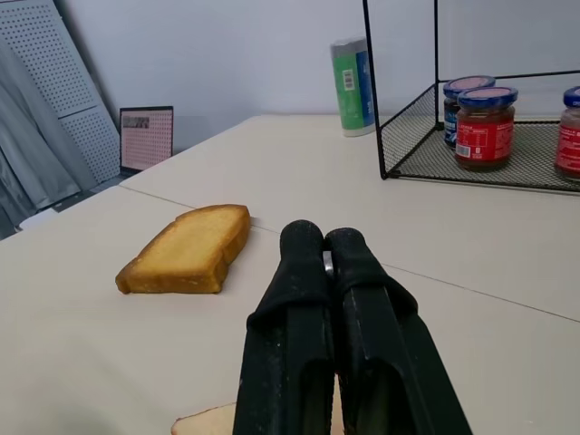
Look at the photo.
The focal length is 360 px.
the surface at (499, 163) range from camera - 39 cm.
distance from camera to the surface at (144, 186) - 64 cm.
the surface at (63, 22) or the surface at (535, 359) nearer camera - The surface at (535, 359).
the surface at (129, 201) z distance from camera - 59 cm.
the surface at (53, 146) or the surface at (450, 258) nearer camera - The surface at (450, 258).
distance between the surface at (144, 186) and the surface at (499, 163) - 55 cm.
